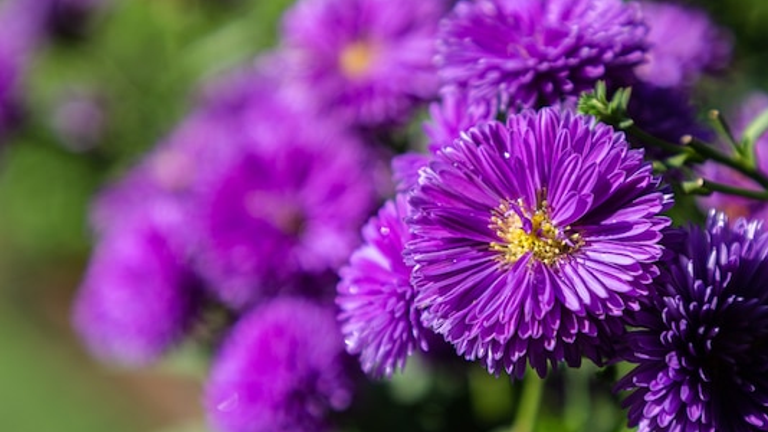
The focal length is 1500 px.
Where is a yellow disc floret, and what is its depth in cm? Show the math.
Location: (531, 234)
Edge pixels: (491, 221), (577, 248)
Apparent span = sqrt((577 - 491)^2 + (248 - 221)^2) = 90 px
Actual span: about 1.1 cm
Distance = focal length * actual span / apparent span = 1500 * 1.1 / 90 = 18.3 cm
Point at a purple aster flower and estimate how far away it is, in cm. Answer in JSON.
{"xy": [732, 352], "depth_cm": 18.9}
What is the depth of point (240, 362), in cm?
25.9
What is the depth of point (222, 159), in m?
0.272
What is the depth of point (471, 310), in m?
0.184
